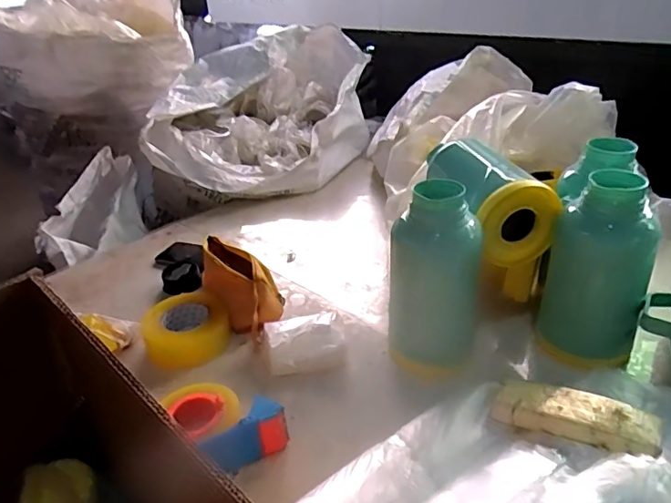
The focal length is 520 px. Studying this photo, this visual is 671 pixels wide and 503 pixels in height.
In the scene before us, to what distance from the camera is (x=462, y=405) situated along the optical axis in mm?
644

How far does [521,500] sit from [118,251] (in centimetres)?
93.7

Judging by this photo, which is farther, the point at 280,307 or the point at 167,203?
the point at 167,203

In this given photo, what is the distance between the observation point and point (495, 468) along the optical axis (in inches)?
22.14

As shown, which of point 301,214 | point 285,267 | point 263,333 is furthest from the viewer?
point 301,214

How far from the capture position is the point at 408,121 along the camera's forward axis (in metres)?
1.186

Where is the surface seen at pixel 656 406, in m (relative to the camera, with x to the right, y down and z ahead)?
(0.375, 0.181, 0.612)

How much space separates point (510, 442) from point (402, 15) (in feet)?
6.527

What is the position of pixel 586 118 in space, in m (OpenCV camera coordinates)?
(0.539, -0.287, 1.125)

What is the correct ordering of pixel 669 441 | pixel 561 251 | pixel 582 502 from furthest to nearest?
1. pixel 561 251
2. pixel 669 441
3. pixel 582 502

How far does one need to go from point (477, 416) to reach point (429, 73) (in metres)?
0.965

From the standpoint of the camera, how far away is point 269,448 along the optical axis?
2.112 ft

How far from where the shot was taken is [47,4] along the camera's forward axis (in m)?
1.740

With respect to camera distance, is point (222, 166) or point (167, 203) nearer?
point (222, 166)

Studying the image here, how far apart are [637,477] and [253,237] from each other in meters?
0.879

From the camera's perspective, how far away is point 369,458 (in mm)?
581

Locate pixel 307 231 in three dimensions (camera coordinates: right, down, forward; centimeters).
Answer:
(-6.2, -4.3, 115.3)

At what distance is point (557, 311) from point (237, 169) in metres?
0.849

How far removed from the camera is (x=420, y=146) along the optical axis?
113.4cm

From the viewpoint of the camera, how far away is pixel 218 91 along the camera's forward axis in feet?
4.964

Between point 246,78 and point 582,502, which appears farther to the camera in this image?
point 246,78

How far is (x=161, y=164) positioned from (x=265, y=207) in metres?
0.285

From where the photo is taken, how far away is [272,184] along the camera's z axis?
1.289 meters
